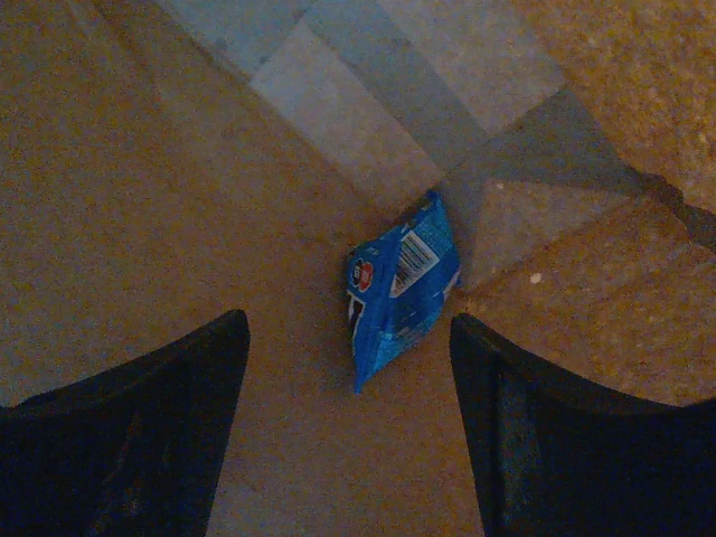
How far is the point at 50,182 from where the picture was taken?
15.7cm

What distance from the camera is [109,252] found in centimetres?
16.3

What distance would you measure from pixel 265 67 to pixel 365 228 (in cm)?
10.3

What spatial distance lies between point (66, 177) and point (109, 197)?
0.050 ft

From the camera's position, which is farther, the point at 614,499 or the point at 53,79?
the point at 53,79

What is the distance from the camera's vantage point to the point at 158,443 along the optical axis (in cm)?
8.4

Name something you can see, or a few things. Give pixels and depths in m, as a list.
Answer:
- blue snack packet (399,288): 0.247 m

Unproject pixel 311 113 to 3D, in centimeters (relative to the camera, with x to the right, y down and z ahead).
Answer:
(-3.1, -8.6, 24.9)

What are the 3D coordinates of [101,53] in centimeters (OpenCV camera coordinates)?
(-11.2, -9.0, 18.4)

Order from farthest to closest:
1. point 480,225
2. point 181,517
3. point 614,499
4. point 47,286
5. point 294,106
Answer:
point 480,225
point 294,106
point 47,286
point 181,517
point 614,499

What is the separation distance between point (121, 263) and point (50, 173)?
0.04 metres

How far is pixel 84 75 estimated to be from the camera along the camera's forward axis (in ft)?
0.58

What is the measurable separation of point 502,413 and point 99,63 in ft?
0.67

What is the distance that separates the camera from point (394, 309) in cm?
24.0

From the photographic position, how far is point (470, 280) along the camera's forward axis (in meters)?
0.33

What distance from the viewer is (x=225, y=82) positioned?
8.78 inches

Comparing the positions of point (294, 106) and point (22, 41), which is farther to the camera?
point (294, 106)

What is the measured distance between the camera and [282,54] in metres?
0.24
